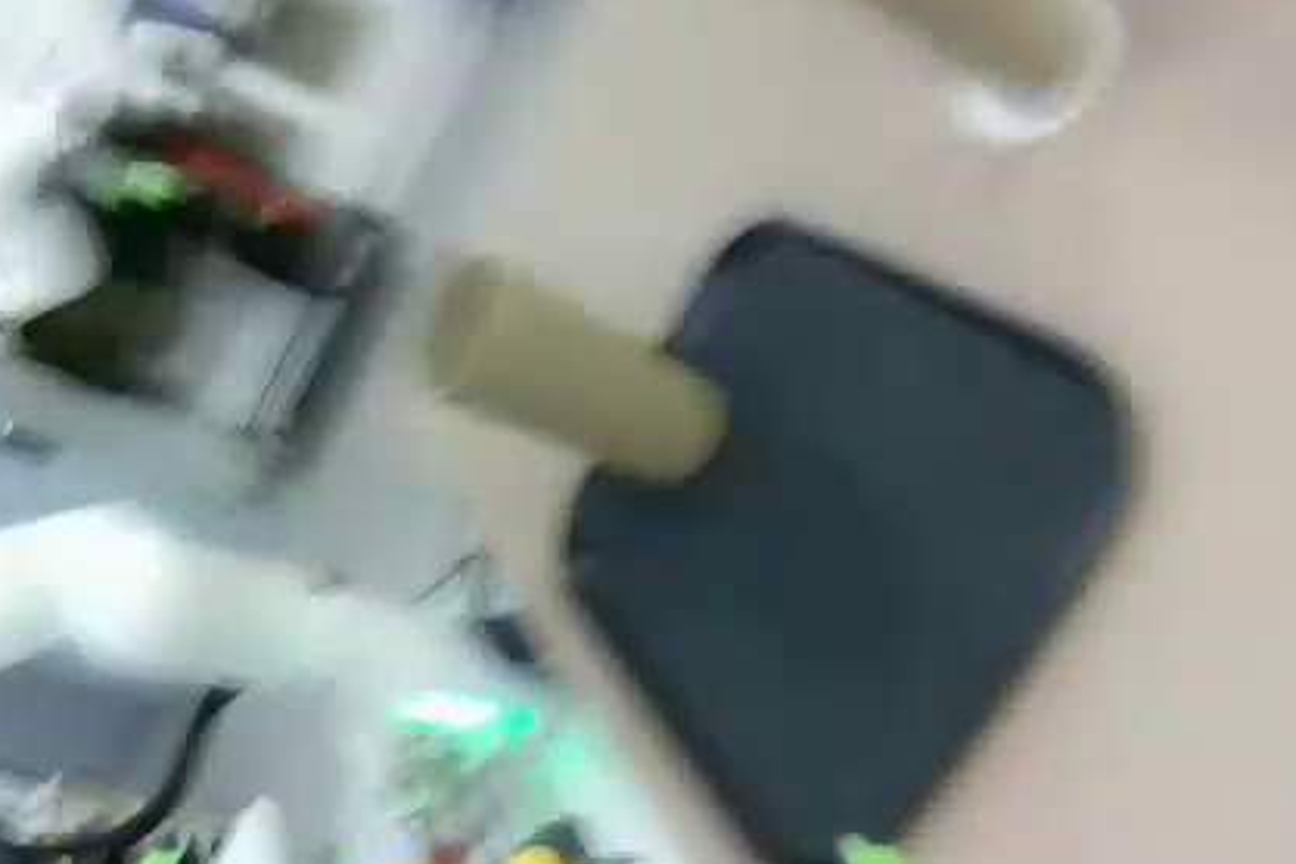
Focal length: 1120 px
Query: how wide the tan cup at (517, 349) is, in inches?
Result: 2.5 in.
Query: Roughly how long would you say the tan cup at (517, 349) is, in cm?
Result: 17.1 cm.
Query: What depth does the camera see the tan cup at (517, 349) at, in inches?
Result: 21.2 in.
